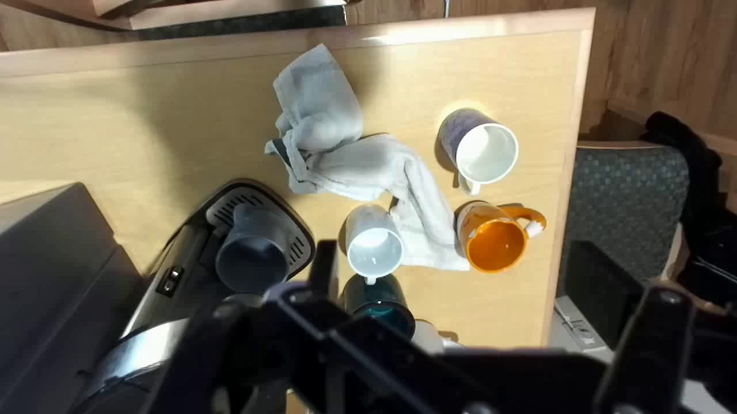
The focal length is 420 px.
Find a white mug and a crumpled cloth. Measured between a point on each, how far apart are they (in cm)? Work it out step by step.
White mug: at (375, 246), depth ~ 59.8 cm
Crumpled cloth: at (356, 167), depth ~ 54.6 cm
Difference in the image plane ~ 11.1 cm
Depth difference = 59.8 - 54.6 = 5.2 cm
Distance = sqrt(difference in the image plane**2 + depth difference**2) = sqrt(11.1**2 + 5.2**2) = 12.3 cm
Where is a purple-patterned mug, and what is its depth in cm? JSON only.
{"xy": [481, 146], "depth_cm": 57.5}
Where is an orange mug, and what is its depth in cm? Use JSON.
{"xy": [494, 241], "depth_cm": 62.4}
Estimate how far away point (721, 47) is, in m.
1.558
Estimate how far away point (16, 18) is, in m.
1.231
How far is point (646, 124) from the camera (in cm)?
120.8
